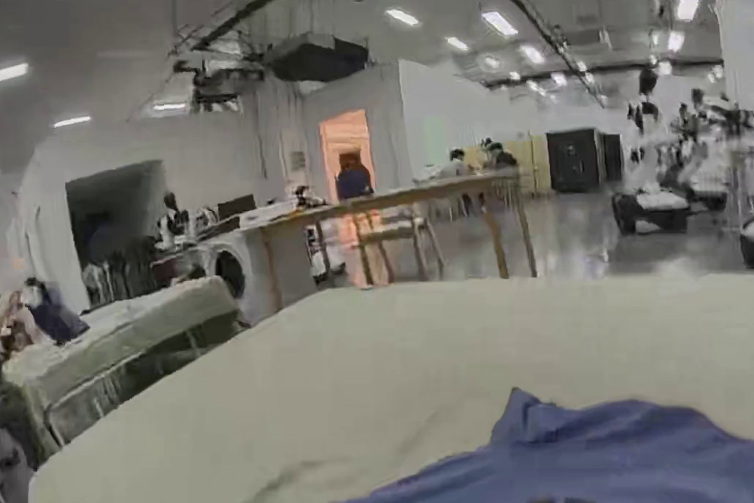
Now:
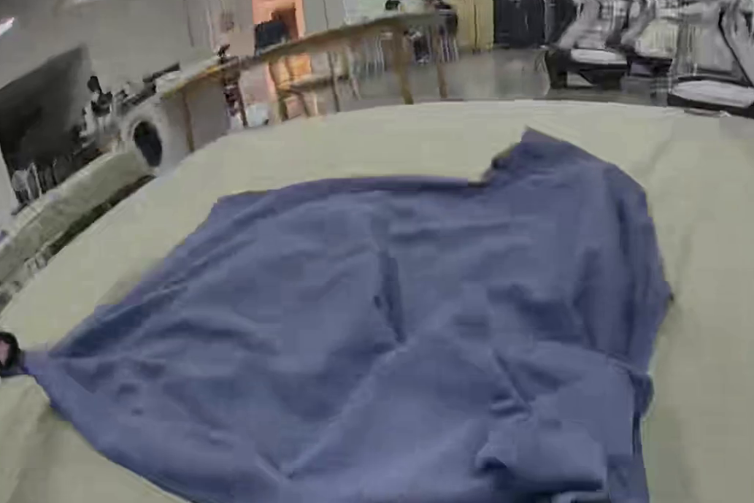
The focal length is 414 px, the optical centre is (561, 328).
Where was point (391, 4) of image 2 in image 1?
[455, 154]
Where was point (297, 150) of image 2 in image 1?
[434, 329]
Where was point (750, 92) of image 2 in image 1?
out of view
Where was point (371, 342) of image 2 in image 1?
out of view
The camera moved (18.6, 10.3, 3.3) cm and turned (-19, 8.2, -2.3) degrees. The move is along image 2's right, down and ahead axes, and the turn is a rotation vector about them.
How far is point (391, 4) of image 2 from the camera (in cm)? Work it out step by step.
In image 1: (455, 154)
Lens distortion: too large to triangulate
Depth by eye ≈ 475.4 cm
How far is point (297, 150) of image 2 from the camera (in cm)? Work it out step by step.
In image 1: (434, 329)
Lens distortion: too large to triangulate
Depth by eye ≈ 71.0 cm
